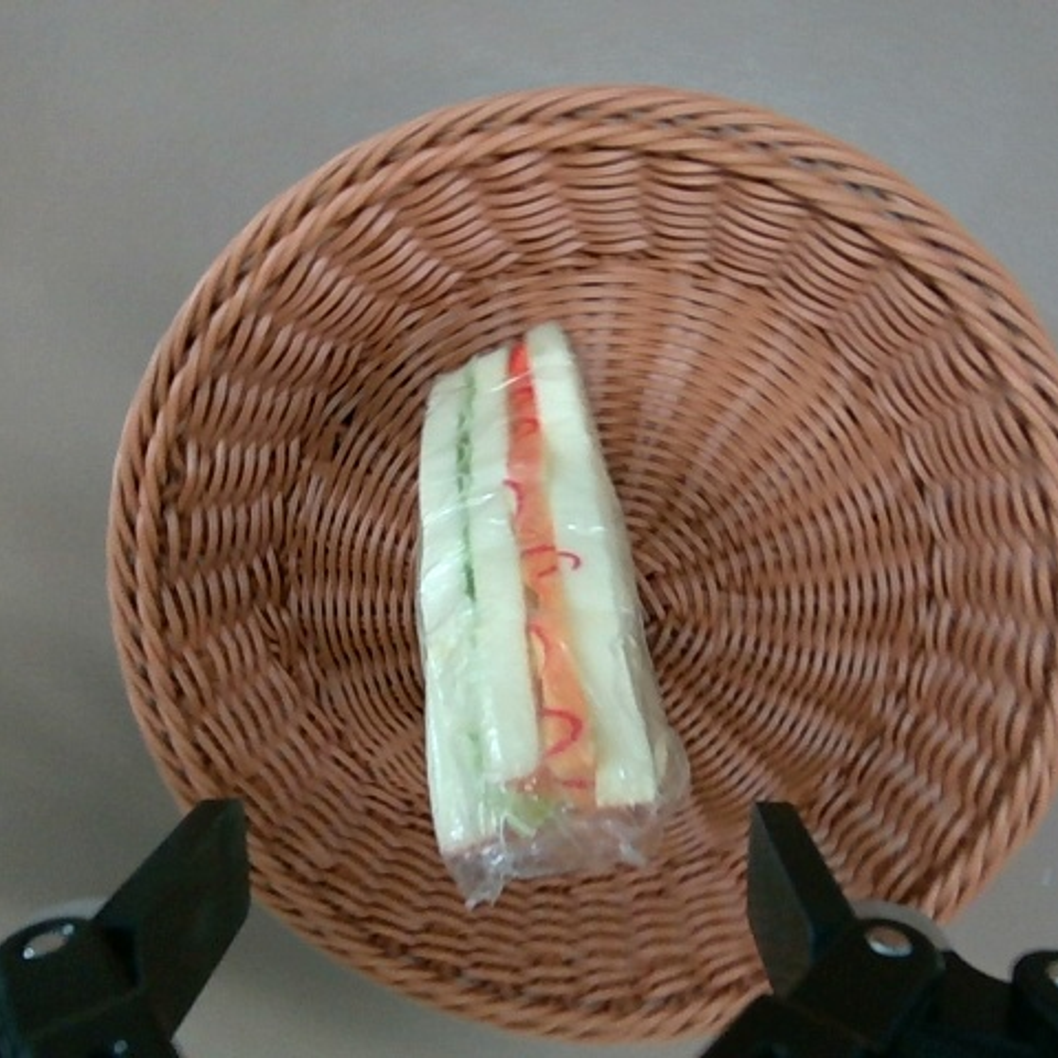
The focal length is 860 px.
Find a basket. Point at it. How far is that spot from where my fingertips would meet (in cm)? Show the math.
Where the fingertips would meet: at (504, 814), depth ≈ 16.3 cm
Basket: at (849, 446), depth ≈ 27.3 cm
Ahead = object depth - fingertip depth = 27.3 - 16.3 = 11.0 cm
Right of the fingertips ≈ 10.2 cm
Down from the fingertips ≈ -8.2 cm
Total distance = sqrt(ahead^2 + right^2 + down^2) = sqrt(11.0^2 + 10.2^2 + (-8.2)^2) = 17.1 cm
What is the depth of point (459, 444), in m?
0.24
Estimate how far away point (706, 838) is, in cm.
31.1
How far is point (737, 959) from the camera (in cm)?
28.9
